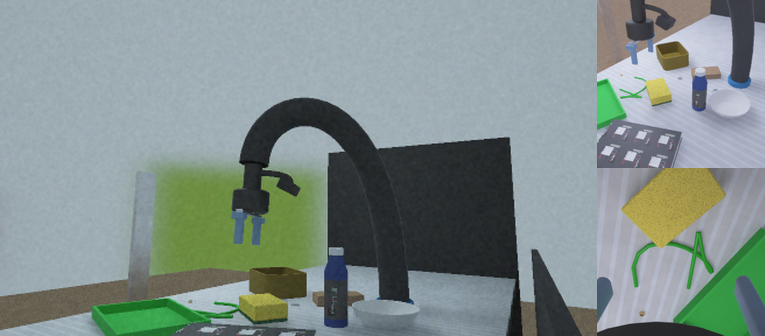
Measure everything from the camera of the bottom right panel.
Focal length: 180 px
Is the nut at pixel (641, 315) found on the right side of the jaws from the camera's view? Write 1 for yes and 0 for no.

0

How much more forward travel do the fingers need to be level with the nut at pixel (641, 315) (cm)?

Approx. 14.4 cm.

